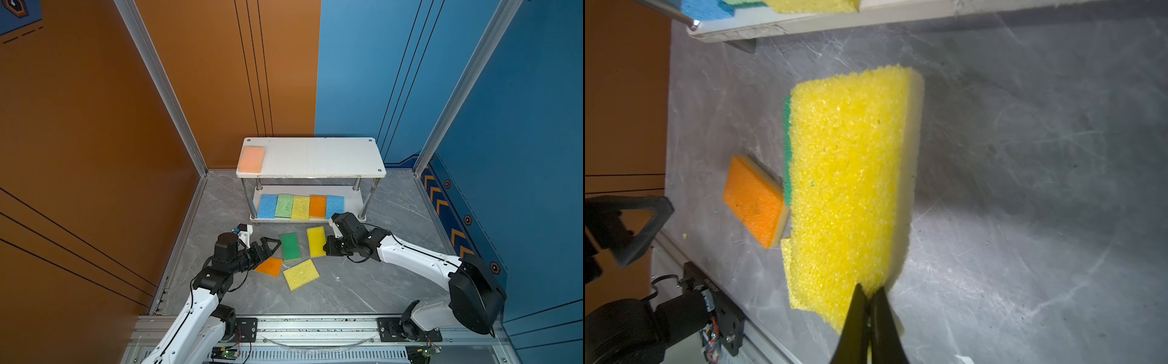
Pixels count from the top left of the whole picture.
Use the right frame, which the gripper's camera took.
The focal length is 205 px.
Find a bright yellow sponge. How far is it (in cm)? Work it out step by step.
Position in the image: (846, 189)
Edge pixels: (836, 330), (856, 72)
Size in the image = √((856 − 836)² + (330 − 72)²) = 259 px
Actual size ≈ 11.7 cm
Distance from the camera = focal length × actual size ÷ size in the image = 205 × 11.7 ÷ 259 = 9.3 cm
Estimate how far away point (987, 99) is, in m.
0.151
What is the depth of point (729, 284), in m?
0.340
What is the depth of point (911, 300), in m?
0.184
